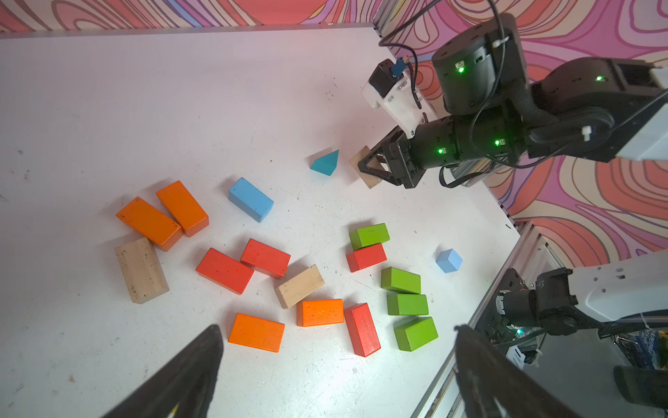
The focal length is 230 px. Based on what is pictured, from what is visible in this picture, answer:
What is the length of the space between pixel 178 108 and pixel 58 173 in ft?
0.530

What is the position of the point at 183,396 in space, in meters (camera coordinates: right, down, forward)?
(-0.049, 0.058, 0.075)

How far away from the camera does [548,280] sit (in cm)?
41.0

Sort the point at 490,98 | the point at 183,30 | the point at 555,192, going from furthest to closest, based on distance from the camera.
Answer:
1. the point at 555,192
2. the point at 183,30
3. the point at 490,98

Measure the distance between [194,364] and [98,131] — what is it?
0.380m

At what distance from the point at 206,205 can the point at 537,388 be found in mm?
359

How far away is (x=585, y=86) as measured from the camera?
0.658 ft

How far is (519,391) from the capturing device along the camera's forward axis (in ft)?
0.205

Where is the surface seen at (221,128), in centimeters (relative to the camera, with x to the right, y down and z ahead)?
(-18.7, -11.8, 38.2)

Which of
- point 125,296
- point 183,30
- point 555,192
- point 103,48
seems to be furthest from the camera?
point 555,192

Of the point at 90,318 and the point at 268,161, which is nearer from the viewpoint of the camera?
the point at 90,318

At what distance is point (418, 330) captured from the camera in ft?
1.178

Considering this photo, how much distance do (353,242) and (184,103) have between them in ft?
1.128

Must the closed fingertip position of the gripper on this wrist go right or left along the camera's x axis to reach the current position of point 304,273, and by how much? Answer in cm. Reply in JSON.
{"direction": "left", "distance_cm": 4.2}

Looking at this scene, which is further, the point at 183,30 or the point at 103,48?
the point at 183,30

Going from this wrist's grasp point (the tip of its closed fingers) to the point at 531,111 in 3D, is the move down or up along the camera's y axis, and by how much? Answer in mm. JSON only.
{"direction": "up", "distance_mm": 132}

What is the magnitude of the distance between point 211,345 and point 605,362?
899mm

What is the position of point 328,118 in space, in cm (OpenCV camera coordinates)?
(-1.5, -16.9, 48.8)

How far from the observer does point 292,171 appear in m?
0.405

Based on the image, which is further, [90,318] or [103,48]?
[103,48]

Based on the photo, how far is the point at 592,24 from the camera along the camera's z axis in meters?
0.452

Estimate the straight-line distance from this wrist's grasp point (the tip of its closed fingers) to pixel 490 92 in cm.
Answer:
24.9

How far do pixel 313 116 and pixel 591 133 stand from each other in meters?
0.395

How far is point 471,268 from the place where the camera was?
1.631 feet

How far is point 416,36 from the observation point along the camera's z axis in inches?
27.81

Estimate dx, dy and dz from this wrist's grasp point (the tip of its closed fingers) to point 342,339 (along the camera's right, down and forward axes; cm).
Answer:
(1.1, 13.1, 24.1)

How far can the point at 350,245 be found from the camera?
1.307 ft
